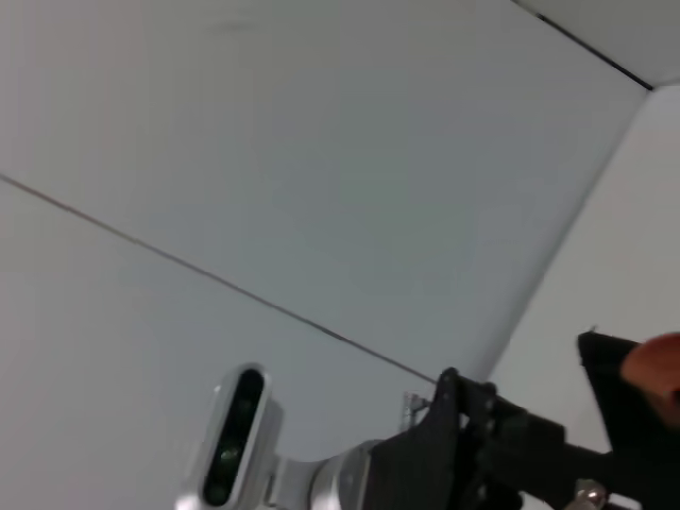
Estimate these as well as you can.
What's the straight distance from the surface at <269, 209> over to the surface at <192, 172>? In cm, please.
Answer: approximately 9.4 centimetres
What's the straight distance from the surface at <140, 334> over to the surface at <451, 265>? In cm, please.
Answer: approximately 37.6 centimetres
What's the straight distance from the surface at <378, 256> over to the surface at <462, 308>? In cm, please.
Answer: approximately 12.7 centimetres
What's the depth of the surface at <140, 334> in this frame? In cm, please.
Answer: approximately 74.7 centimetres
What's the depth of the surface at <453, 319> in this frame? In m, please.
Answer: approximately 0.801 metres
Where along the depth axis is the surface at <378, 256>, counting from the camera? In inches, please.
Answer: approximately 30.5 inches
